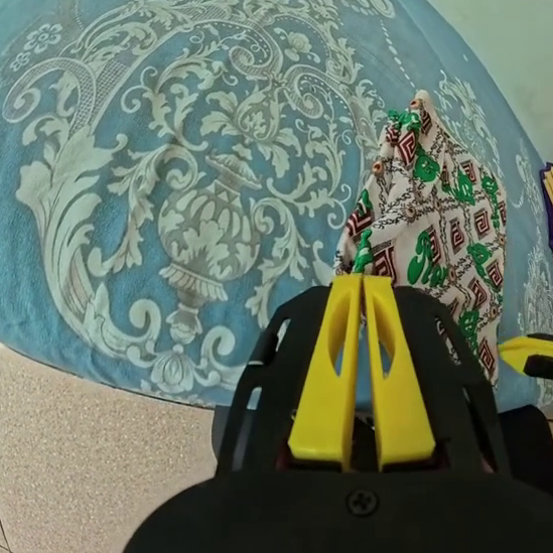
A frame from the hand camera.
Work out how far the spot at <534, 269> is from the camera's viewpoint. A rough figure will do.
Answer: 25 in
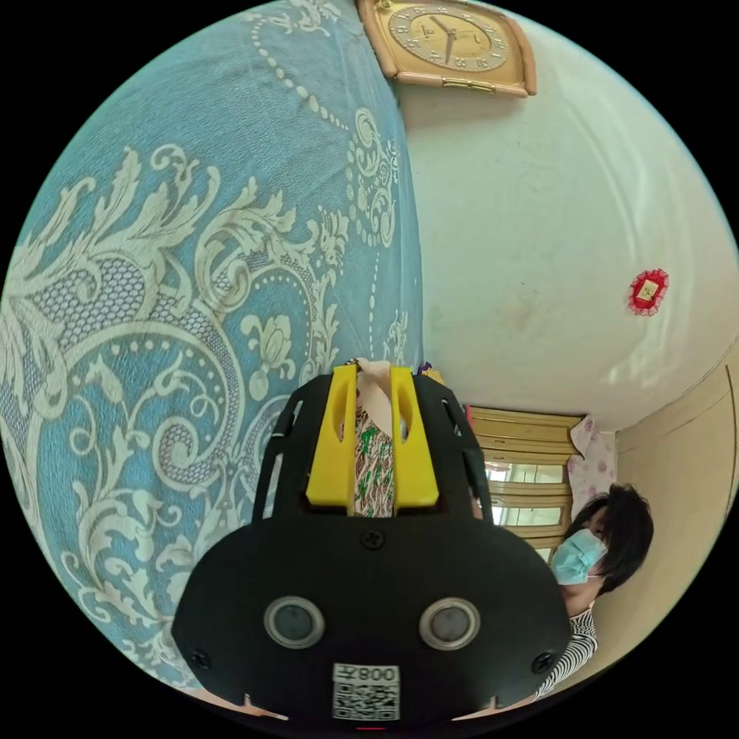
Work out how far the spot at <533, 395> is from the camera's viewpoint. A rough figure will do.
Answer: 73 in
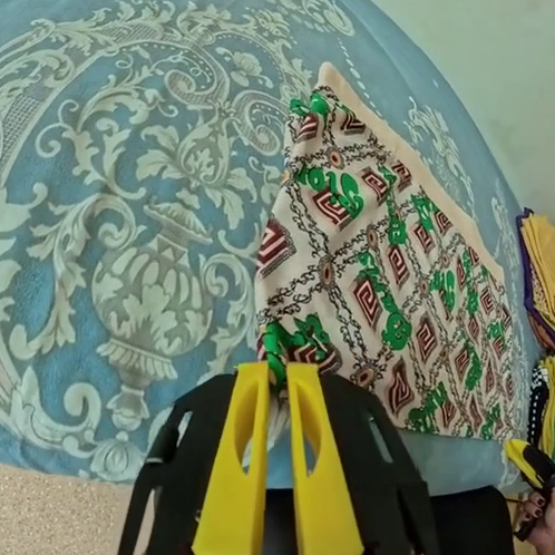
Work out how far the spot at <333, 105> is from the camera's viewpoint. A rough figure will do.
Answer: 16 in
